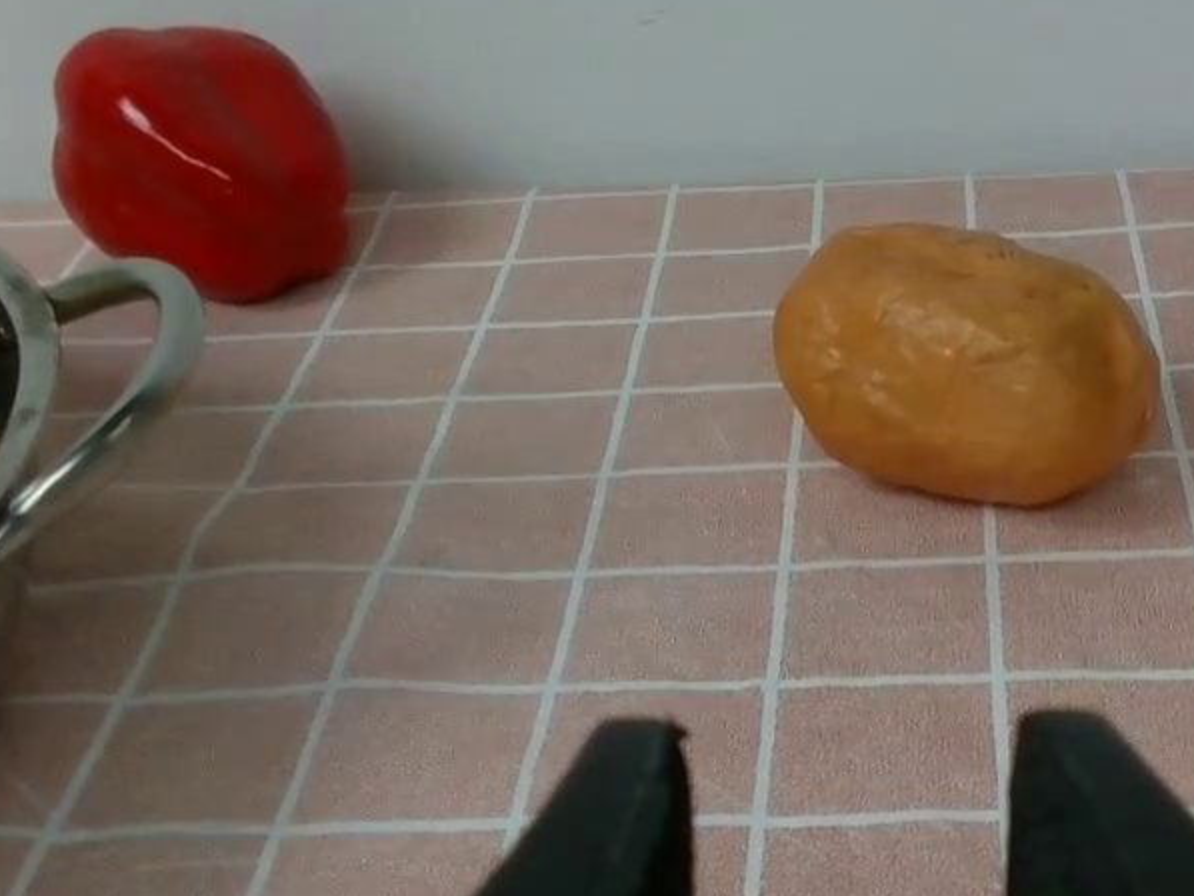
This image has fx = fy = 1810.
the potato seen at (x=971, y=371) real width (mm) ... 61
